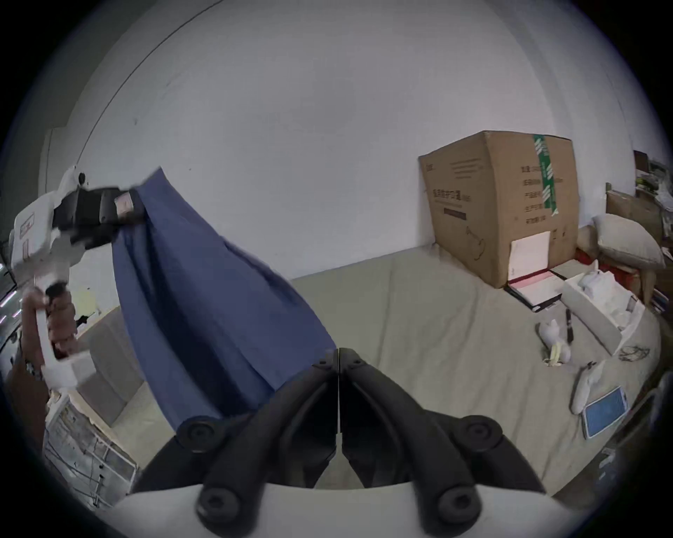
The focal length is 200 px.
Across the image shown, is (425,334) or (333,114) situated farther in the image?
(333,114)

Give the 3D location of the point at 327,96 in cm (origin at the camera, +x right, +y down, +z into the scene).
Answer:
(-4.6, -93.9, 81.3)

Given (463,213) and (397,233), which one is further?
(397,233)

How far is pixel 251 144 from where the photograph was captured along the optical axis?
93.4 centimetres

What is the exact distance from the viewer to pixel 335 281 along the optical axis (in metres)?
0.975

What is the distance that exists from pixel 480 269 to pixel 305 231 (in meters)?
0.898

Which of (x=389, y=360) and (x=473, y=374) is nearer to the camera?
(x=473, y=374)

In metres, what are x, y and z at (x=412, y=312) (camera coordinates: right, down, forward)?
(0.236, 0.133, 0.580)

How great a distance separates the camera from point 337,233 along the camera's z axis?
43.64 inches

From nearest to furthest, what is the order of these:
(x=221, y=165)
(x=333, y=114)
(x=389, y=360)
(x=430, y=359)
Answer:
(x=430, y=359) → (x=389, y=360) → (x=333, y=114) → (x=221, y=165)

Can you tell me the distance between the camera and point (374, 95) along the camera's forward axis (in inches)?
31.26

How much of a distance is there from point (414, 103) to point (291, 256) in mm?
1155

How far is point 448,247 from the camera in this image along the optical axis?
0.907 meters

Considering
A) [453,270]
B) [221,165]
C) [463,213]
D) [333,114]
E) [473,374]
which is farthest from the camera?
[221,165]

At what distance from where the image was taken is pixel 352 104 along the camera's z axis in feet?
2.712

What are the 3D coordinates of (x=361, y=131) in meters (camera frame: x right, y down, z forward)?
(0.135, -0.731, 0.888)

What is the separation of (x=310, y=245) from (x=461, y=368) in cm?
97.2

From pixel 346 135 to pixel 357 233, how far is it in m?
0.554

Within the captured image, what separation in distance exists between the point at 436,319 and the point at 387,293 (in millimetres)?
240

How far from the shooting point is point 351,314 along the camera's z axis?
2.199 ft

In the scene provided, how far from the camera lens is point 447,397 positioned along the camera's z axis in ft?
0.971

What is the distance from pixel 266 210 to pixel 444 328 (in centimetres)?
105.0

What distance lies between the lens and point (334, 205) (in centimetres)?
105.0
